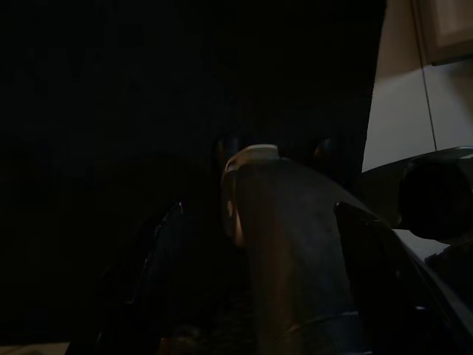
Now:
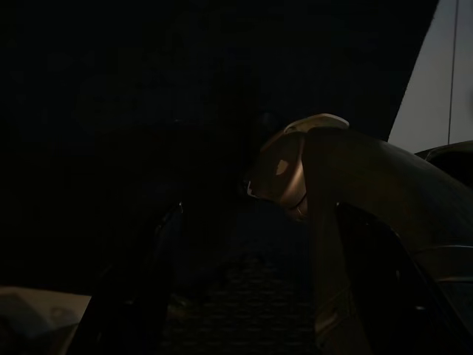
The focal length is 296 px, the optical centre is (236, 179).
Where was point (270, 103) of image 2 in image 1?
[234, 119]
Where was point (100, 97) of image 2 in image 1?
[71, 148]
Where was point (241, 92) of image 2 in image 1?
[203, 114]
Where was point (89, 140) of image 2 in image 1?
[70, 189]
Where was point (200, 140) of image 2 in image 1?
[174, 168]
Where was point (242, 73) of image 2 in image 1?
[200, 96]
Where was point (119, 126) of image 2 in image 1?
[95, 171]
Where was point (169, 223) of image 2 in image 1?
on the gripper
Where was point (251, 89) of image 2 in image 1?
[212, 109]
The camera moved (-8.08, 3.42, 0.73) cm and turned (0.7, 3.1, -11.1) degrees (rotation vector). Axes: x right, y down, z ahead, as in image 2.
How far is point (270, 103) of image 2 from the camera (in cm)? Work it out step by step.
Same point in image 1: (234, 119)
Lens distortion: small
Without the rotation = (234, 119) rotated by (-0.7, -3.1, 11.1) degrees = (229, 122)
Parallax in x = 229 - 270 = -41 px
Pixels from centre = 229 - 236 = -7 px
Depth = (focal length * move right - pixels from centre * move ahead) / parallax = (296 * (-8.08) - (-7) * 0.73) / (-41) = (-2391.68 - (-5.11)) / (-41) = -2386.57 / (-41) = 58.2 cm
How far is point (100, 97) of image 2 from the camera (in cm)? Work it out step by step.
Same point in image 1: (71, 148)
Lens distortion: small
Without the rotation = (71, 148) rotated by (-0.7, -3.1, 11.1) degrees = (59, 117)
Parallax in x = 59 - 100 = -41 px
Pixels from centre = 59 - 236 = -177 px
Depth = (focal length * move right - pixels from centre * move ahead) / parallax = (296 * (-8.08) - (-177) * 0.73) / (-41) = (-2391.68 - (-129.21)) / (-41) = -2262.47 / (-41) = 55.2 cm
